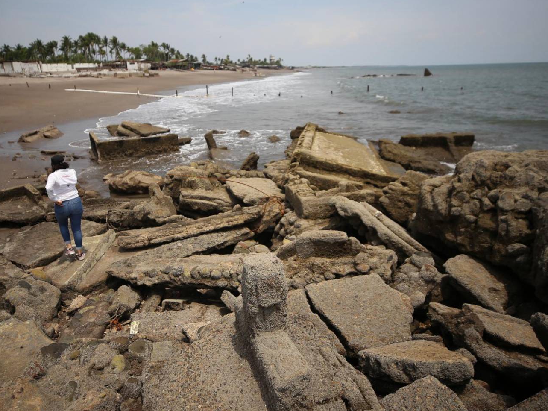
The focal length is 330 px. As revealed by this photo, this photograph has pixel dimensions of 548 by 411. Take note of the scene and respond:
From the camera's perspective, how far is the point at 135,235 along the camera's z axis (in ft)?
16.8

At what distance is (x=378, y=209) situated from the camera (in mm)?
5955

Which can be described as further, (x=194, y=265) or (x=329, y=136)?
(x=329, y=136)

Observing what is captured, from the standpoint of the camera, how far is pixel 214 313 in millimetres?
3873

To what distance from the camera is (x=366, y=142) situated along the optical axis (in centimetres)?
1482

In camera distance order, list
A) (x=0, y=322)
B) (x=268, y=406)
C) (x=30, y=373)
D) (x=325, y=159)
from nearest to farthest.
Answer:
(x=268, y=406) < (x=30, y=373) < (x=0, y=322) < (x=325, y=159)

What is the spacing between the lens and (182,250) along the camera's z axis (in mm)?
4817

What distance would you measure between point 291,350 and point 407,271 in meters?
2.47

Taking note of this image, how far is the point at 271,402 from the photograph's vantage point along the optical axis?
2.23 m

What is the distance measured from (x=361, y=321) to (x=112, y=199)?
21.6ft

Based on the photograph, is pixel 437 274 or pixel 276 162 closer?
pixel 437 274

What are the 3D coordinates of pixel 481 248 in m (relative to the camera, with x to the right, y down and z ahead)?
(2.48, 0.51, 4.17)

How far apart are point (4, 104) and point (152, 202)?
23.4 meters

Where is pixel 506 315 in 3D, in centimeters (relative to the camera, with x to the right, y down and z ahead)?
(230, 110, 346)

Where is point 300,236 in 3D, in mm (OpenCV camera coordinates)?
(338, 418, 4543)

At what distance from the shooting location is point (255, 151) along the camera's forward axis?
46.1 ft

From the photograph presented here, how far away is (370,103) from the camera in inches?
1285

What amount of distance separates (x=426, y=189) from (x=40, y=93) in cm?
3416

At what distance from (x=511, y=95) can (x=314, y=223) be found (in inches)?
1698

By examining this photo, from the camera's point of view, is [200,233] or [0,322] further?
[200,233]

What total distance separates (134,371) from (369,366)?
2.05 meters

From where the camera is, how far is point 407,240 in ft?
15.6

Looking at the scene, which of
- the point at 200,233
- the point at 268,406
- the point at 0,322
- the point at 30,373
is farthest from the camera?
the point at 200,233
